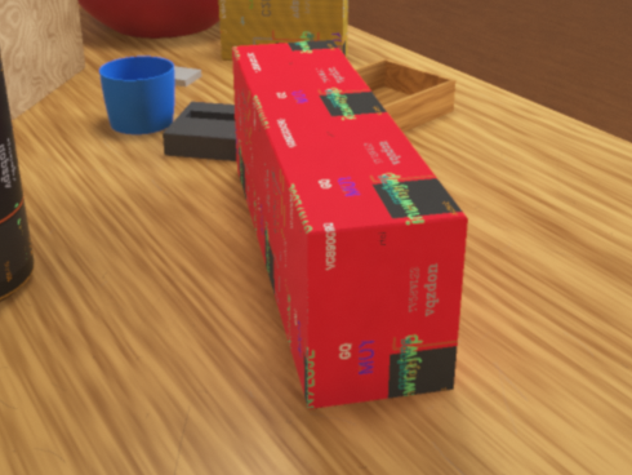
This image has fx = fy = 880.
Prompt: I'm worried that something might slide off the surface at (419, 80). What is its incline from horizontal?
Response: 90 degrees

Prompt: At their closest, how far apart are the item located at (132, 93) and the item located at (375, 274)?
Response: 8 centimetres

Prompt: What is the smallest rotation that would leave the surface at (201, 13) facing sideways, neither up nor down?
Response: 38 degrees

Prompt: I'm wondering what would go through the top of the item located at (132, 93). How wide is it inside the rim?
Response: 5 centimetres

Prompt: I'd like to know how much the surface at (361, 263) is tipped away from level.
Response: 90 degrees

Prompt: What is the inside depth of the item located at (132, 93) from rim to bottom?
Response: 3 centimetres

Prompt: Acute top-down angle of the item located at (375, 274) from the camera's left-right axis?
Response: 78 degrees

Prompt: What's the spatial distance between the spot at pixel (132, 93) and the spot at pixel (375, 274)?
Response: 30 centimetres

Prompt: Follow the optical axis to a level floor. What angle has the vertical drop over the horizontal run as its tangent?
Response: 30 degrees

